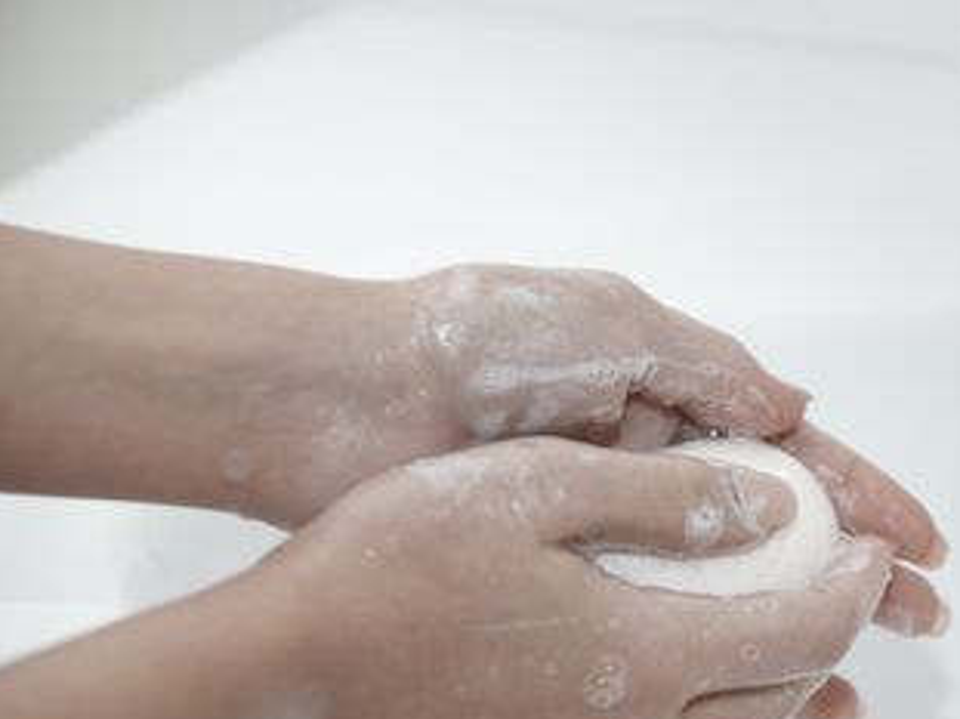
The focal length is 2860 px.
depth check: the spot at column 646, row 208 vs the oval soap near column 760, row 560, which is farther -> spot at column 646, row 208
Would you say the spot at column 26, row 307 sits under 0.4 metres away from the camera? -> no
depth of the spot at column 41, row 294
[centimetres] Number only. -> 77.5
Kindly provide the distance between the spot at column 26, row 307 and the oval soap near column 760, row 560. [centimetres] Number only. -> 21.1
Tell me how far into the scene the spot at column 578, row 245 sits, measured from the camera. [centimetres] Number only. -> 101.8
